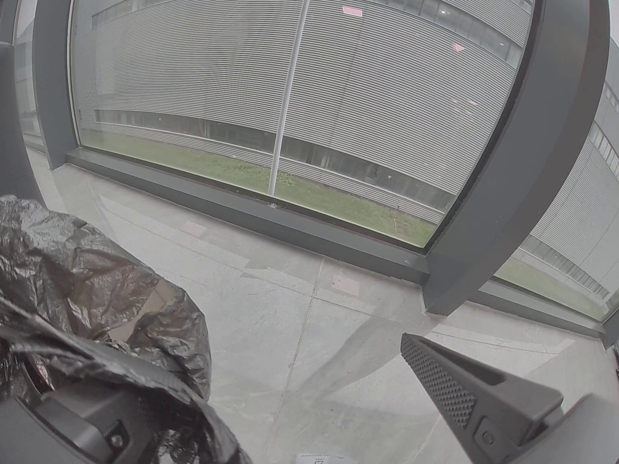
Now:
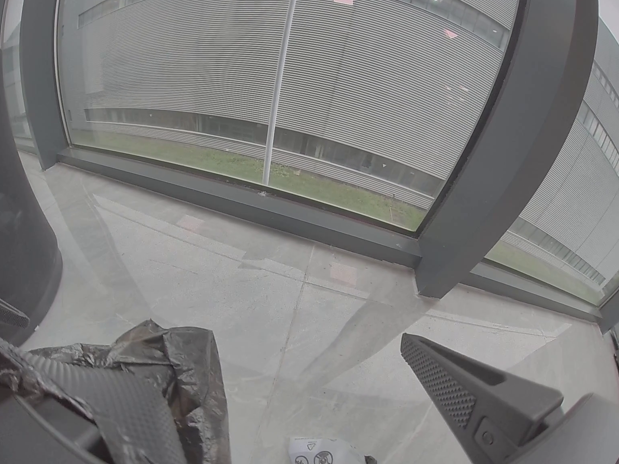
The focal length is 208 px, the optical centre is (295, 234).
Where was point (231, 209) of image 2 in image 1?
[239, 219]
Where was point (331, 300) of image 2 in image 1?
[340, 315]
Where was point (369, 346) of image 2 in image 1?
[376, 362]
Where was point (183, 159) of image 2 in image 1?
[191, 166]
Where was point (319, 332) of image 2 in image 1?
[327, 349]
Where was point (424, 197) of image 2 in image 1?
[429, 210]
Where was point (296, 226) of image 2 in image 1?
[305, 239]
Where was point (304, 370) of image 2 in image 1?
[312, 386]
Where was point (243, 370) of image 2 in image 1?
[250, 386]
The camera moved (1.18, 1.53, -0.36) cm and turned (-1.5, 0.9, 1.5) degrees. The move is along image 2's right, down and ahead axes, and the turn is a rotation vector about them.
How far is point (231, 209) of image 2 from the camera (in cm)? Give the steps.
In image 1: (239, 219)
Lens distortion: small
With the camera's turn undone = (239, 219) rotated by (1.5, -0.9, -1.5) degrees = (235, 215)
Shift in y = 215 - 209 = 6 px, too small to triangulate
Depth by eye ≈ 46.0 cm
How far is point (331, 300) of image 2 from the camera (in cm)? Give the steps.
In image 1: (340, 315)
Lens distortion: small
With the camera's turn undone = (340, 315) rotated by (1.5, -0.9, -1.5) degrees = (338, 307)
Shift in x = 338 - 331 = 7 px, too small to triangulate
Depth by eye ≈ 34.1 cm
